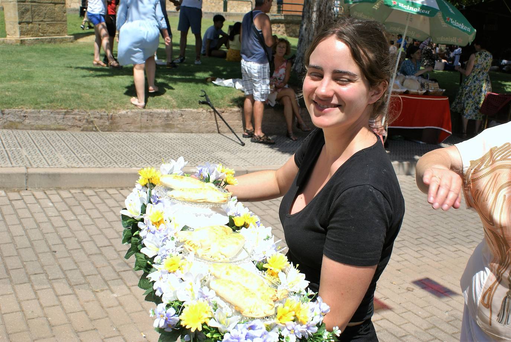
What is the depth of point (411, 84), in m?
10.023
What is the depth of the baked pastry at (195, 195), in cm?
213.7
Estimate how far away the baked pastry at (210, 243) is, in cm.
184.1
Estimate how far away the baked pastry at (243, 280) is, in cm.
168.6
